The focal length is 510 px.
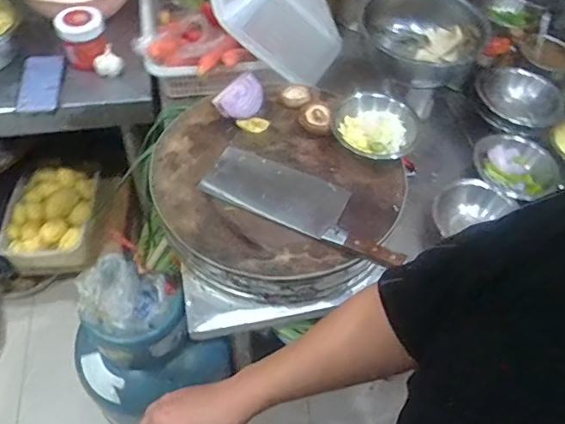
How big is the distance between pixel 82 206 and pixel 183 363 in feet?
1.974

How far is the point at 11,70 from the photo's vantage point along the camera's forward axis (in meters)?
1.027

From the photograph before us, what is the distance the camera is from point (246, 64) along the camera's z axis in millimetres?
1003

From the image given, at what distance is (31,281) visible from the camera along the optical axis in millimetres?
1504

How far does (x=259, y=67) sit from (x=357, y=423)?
2.972 ft

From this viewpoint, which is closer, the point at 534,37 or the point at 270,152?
the point at 270,152

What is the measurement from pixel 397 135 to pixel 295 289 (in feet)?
1.062

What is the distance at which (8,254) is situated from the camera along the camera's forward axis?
1.301m

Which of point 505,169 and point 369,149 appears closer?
point 369,149

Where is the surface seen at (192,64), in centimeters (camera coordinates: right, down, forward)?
(-17.6, -28.8, 100.6)

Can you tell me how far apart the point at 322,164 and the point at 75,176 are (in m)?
0.842

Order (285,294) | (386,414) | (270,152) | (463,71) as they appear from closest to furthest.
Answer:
(285,294) → (270,152) → (463,71) → (386,414)

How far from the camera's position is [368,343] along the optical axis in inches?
20.63

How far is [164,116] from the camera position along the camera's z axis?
106.0 centimetres

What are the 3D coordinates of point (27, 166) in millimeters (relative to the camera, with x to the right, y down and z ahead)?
(-698, -123, 1405)

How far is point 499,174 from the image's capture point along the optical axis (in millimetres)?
955

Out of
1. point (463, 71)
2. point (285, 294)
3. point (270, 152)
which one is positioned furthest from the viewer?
point (463, 71)

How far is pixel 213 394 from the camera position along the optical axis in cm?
52.5

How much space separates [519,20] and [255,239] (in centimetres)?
80.7

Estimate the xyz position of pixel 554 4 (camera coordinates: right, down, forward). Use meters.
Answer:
(0.633, -0.482, 1.193)

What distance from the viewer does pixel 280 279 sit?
29.69 inches

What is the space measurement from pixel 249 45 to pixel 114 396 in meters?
0.700

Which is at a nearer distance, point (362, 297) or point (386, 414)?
point (362, 297)
